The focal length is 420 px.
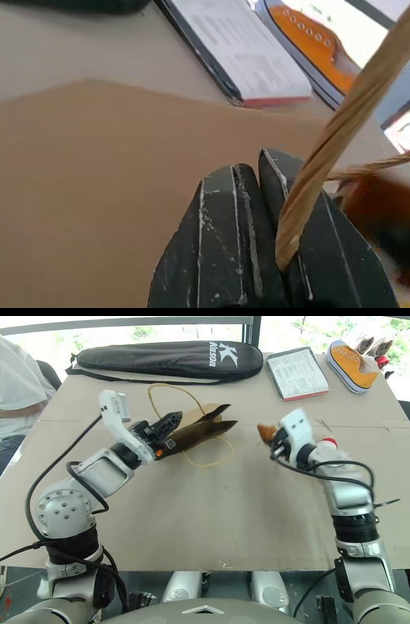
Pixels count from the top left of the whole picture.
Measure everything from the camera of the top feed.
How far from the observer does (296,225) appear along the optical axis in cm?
6.2

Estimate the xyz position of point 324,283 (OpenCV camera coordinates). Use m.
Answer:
(0.017, 0.018, 0.057)

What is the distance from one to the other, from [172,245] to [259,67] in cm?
48.1

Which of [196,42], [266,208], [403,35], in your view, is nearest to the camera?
[403,35]

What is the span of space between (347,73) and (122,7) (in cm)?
39.9

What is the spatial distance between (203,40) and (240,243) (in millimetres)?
461

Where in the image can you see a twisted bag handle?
(371,83)

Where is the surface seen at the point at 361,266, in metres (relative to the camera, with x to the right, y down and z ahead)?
(0.023, 0.016, 0.060)

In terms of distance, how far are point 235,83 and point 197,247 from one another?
0.421 metres

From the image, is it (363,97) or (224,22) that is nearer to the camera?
(363,97)

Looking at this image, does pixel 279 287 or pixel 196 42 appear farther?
pixel 196 42

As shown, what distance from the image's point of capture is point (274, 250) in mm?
64

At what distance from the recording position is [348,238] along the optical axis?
6.4 centimetres

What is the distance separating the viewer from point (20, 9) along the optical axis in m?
0.362

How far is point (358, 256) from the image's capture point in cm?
6.2

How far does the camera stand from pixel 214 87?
19.02 inches

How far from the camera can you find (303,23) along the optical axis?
700mm

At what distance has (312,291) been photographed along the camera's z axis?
5.6cm
